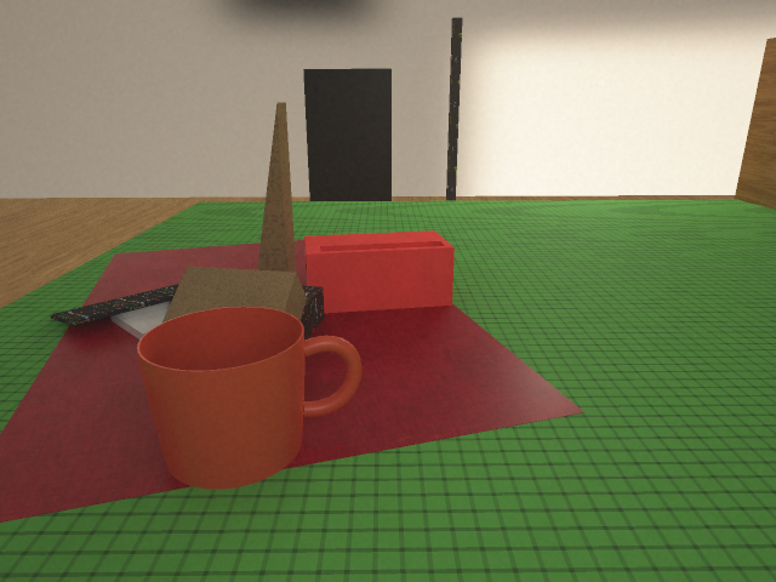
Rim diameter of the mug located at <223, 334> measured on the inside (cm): 8.8 cm
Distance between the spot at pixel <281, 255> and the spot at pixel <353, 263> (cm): 9.4 cm
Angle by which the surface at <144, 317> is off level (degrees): 0°
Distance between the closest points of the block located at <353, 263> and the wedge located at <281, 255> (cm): 1.7 cm
